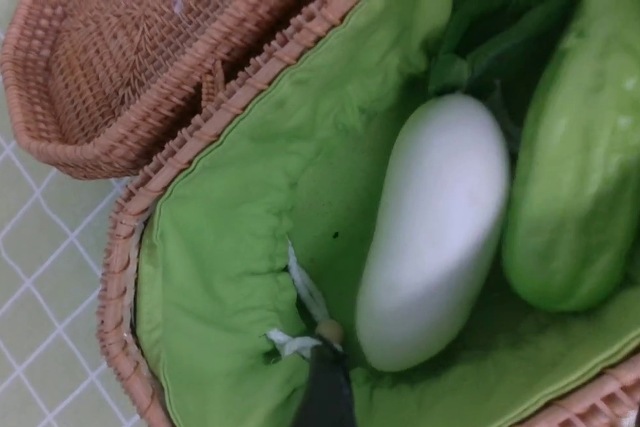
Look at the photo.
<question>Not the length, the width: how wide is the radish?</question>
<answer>5.1 cm</answer>
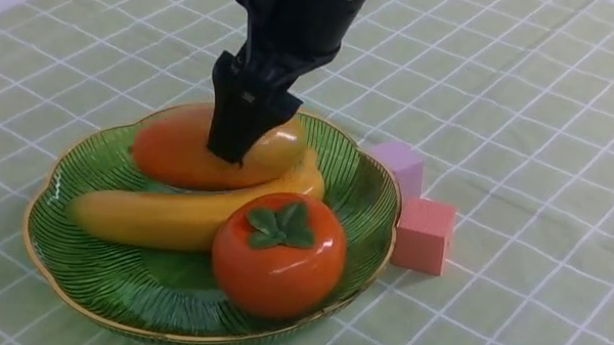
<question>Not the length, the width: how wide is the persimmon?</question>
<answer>8.8 cm</answer>
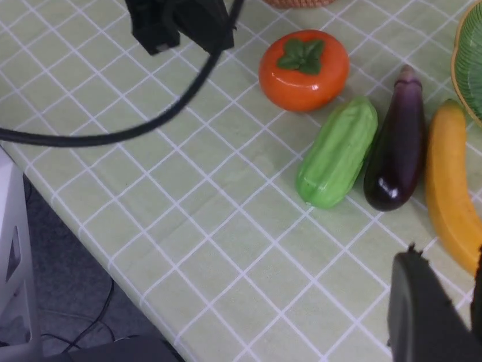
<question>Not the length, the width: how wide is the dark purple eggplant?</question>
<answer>4.4 cm</answer>
